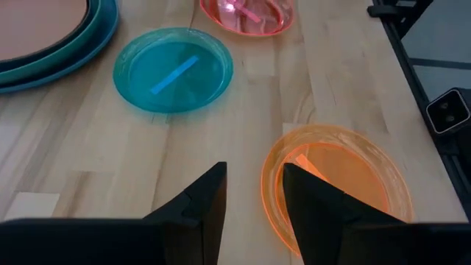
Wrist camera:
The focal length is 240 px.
Straight-line check: does the orange plate at <327, 149> lie more than 9 cm from the fingertips? Yes or no? -> Yes
From the camera's perspective, does the teal-green plate at <172, 73> sit right or left of the hand? -> Left
Which side should the green plate at <49, 61> be moved toward, right or left in this photo, to come in line with the gripper? -> Right
